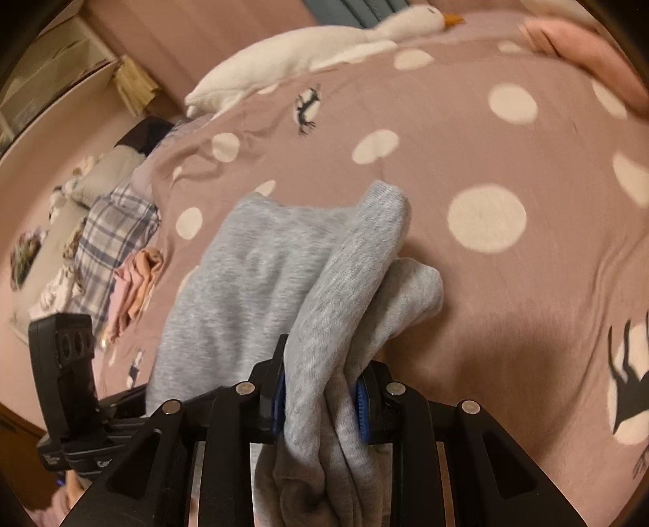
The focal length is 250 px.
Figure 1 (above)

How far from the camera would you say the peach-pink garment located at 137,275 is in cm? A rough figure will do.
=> 40
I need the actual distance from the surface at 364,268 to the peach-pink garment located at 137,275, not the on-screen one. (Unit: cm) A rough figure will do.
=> 50
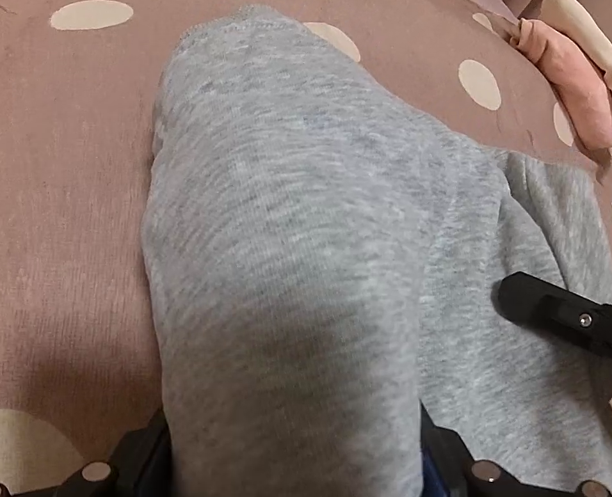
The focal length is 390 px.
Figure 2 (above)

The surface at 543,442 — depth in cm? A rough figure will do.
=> 11
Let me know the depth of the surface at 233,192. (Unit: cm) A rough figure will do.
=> 8
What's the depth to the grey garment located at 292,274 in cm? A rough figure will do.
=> 7
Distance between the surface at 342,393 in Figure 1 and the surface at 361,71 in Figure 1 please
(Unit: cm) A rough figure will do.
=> 46
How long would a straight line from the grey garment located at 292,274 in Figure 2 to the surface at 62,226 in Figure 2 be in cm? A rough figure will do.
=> 10
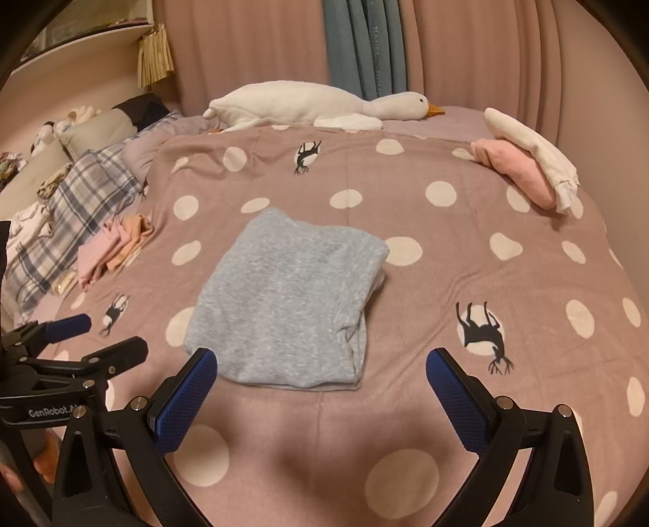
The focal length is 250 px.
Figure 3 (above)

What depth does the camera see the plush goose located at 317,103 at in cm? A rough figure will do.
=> 63
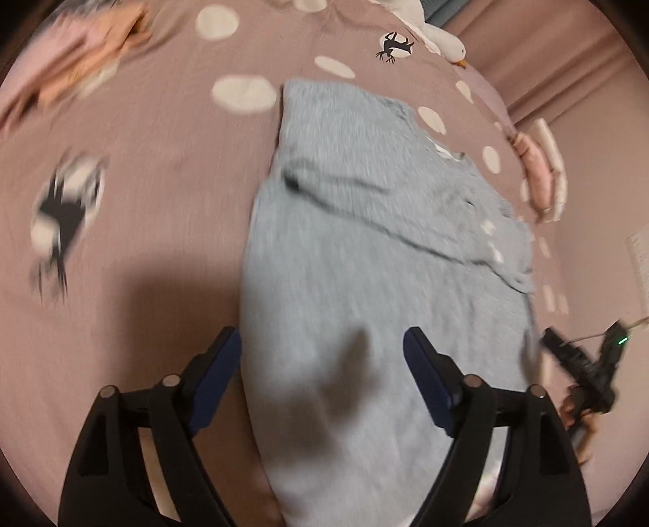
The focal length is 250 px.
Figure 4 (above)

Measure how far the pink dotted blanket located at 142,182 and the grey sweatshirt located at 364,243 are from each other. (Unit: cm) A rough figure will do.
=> 15
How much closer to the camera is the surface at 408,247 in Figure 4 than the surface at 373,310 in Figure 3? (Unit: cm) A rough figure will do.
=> 11
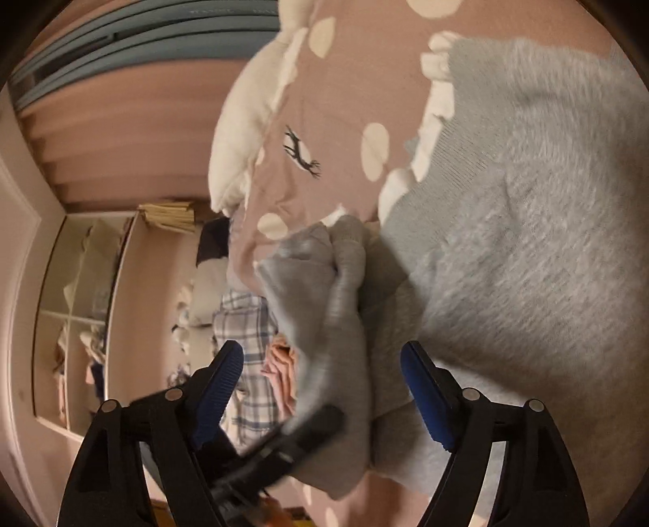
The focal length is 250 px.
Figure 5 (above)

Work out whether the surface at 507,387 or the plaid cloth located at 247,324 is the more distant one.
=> plaid cloth located at 247,324
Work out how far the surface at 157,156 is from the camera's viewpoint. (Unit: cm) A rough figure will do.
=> 83
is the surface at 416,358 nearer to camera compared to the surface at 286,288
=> yes
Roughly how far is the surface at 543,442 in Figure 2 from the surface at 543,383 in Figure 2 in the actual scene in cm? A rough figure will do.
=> 2
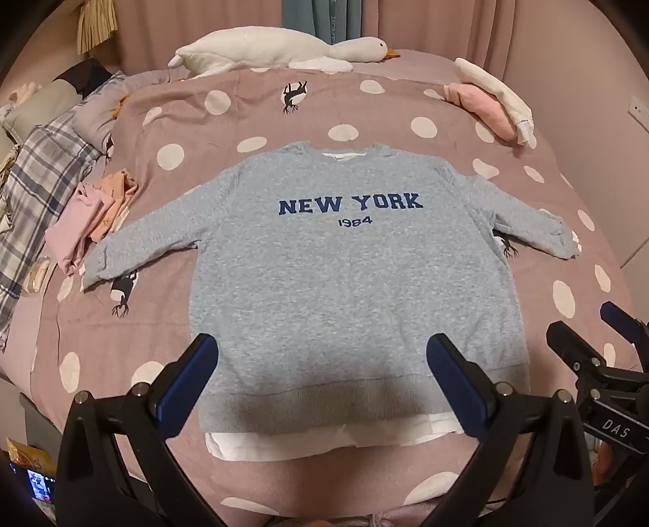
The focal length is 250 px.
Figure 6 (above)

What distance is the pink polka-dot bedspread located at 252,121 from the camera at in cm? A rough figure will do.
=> 47
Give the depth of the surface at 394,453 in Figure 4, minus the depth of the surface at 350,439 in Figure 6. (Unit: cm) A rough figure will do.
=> -5
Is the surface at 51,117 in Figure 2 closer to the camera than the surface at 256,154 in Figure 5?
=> yes
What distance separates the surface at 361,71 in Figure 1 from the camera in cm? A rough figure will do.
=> 31
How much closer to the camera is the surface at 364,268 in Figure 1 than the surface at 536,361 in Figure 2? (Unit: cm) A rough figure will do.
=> 3
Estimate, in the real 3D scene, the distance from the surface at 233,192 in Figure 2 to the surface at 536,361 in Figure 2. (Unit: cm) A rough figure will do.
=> 11
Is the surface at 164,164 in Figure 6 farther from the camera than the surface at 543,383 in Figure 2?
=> yes
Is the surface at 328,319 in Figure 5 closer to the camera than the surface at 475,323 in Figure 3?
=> yes
